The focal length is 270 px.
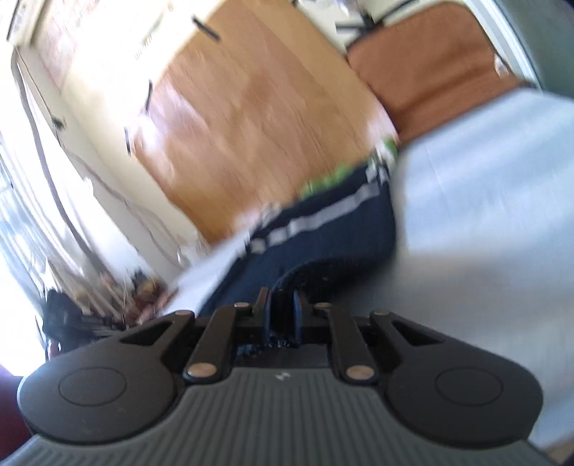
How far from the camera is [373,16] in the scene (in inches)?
18.04

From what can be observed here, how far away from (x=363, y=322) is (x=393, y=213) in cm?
25.6

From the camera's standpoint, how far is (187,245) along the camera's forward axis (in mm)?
951

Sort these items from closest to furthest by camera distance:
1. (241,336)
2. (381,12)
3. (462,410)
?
1. (462,410)
2. (241,336)
3. (381,12)

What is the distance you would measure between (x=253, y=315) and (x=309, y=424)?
0.059 metres

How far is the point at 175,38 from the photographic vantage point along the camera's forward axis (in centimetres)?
62.6

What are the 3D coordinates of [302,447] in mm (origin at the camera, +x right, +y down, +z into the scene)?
(4, 37, 34)

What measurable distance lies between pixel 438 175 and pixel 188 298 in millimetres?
598

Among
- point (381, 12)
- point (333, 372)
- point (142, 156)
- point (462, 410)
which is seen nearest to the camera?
point (462, 410)

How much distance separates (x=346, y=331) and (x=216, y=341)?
0.125 feet

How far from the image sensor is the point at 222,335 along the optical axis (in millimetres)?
72

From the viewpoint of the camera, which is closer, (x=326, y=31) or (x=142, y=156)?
(x=326, y=31)

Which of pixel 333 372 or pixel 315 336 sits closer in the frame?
pixel 333 372

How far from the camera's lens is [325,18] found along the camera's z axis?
0.499 m

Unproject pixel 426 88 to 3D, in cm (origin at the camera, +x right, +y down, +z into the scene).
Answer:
(34.8, -34.3, 50.5)

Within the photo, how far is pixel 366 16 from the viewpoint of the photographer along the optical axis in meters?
0.464

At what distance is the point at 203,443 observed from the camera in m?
0.034

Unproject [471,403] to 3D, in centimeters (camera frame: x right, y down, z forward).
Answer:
(4.1, 3.7, 3.7)

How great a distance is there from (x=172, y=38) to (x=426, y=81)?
743 millimetres

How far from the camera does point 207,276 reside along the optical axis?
0.667 meters

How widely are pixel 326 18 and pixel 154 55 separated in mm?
569

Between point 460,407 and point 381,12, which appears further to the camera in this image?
point 381,12

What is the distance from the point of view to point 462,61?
0.429 meters
